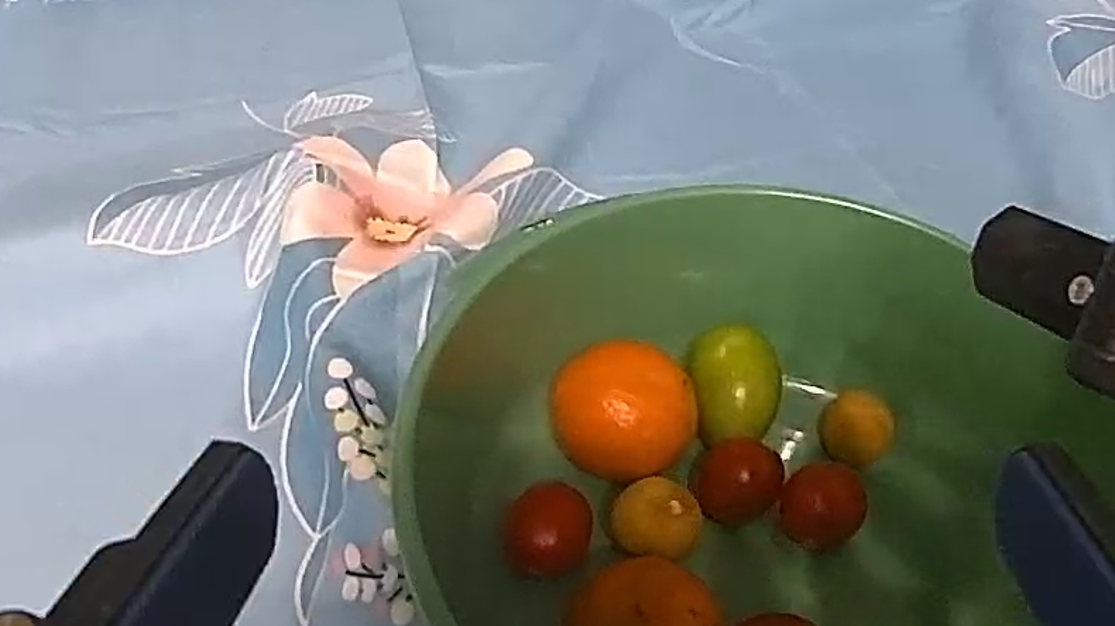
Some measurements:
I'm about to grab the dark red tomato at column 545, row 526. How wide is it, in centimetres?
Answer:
about 2.7 centimetres
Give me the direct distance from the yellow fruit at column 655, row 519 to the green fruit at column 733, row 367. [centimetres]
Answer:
about 6.3 centimetres
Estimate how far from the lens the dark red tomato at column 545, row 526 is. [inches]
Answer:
about 9.4 inches
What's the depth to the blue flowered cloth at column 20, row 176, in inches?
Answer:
about 12.7 inches
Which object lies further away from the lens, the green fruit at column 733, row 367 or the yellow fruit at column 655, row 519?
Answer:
the green fruit
